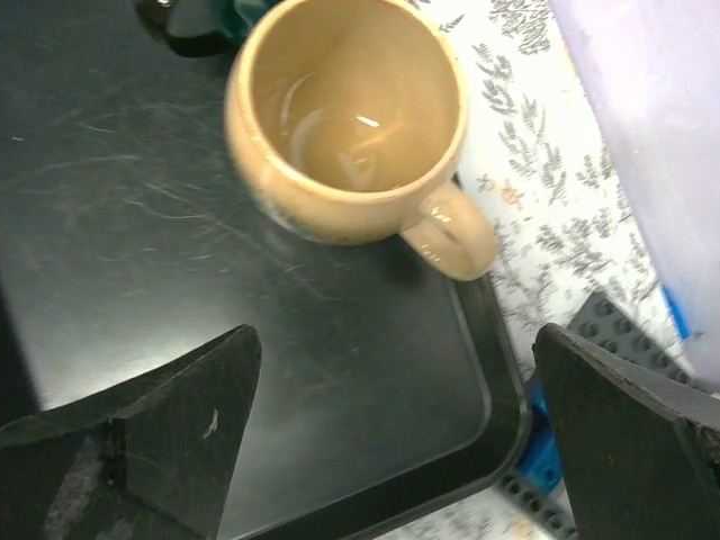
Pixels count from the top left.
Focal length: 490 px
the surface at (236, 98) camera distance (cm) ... 17.5
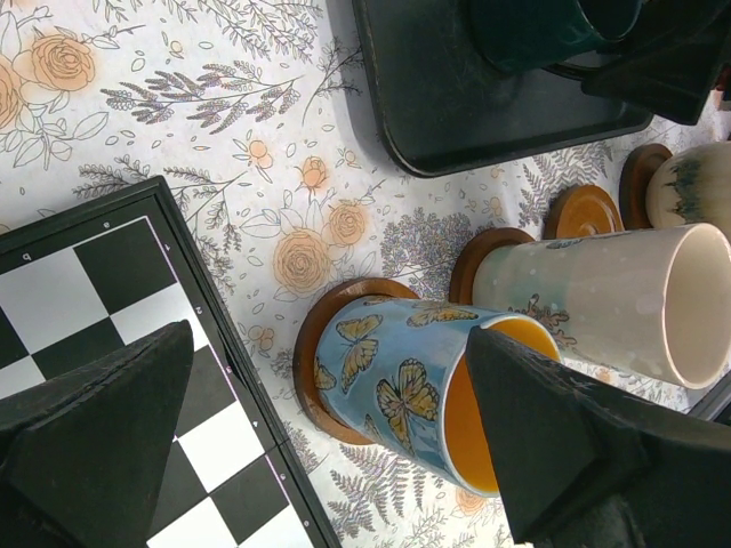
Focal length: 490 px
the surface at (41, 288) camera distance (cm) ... 20.6
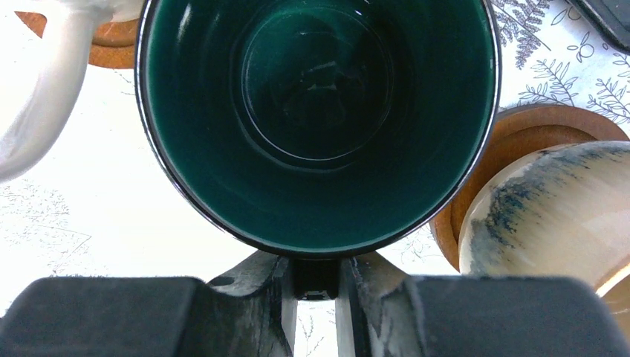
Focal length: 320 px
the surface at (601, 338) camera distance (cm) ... 3.0
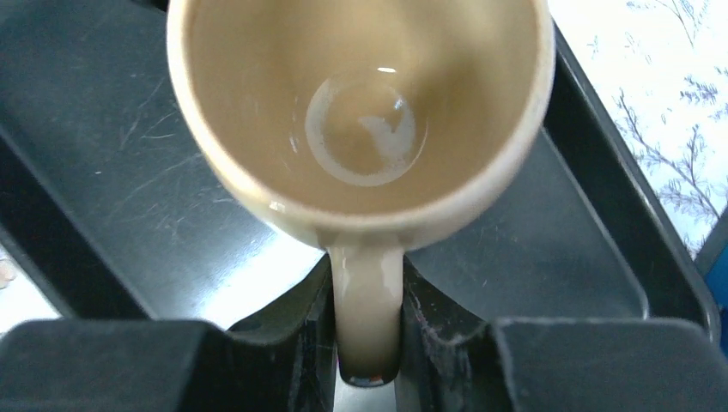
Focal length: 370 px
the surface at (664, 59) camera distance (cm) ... 16.6
